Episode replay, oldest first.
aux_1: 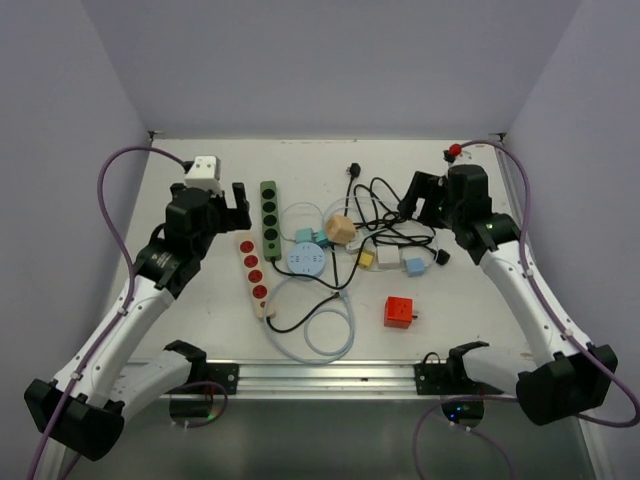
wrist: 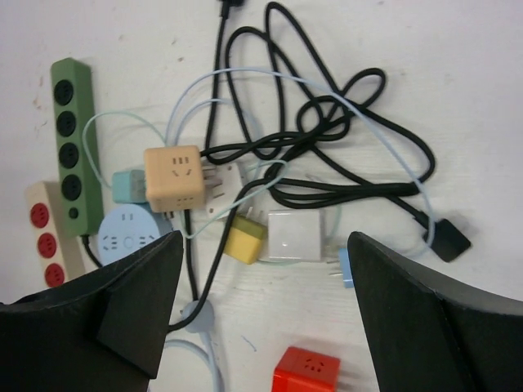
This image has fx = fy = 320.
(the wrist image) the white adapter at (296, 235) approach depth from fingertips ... 10.3 centimeters.
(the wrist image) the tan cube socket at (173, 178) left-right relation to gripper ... Left.
